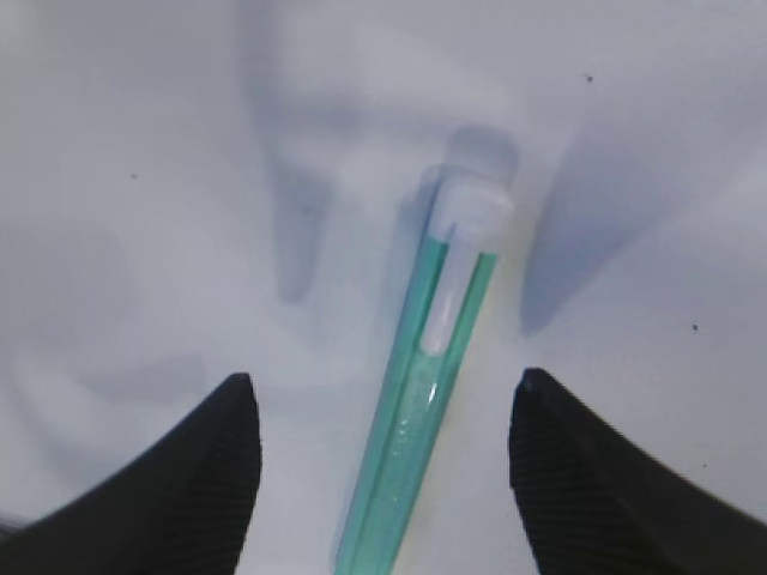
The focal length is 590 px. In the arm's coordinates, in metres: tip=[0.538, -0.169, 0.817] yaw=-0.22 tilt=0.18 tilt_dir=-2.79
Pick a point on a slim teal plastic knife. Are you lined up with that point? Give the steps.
Slim teal plastic knife: pixel (420, 419)
Spot straight below the gripper: (387, 350)
Offset right in the image: about 0.008 m
Offset up in the image: about -0.017 m
Image right, in the arm's axes = (cos(yaw), sin(yaw)) = (cos(-0.22), sin(-0.22)) = (0.976, -0.218)
Image up, in the arm's axes = (-sin(yaw), cos(yaw)) = (0.218, 0.976)
Move = offset right * image right + offset up * image up = 0.008 * (0.976, -0.218) + (-0.017) * (0.218, 0.976) = (0.004, -0.018) m
Goal = tip + move = (0.538, -0.169) + (0.004, -0.018) = (0.542, -0.187) m
Length of the move = sqrt(0.004^2 + (-0.018)^2) = 0.018 m
Lined up (within 0.02 m)? 0.018 < 0.02, so yes
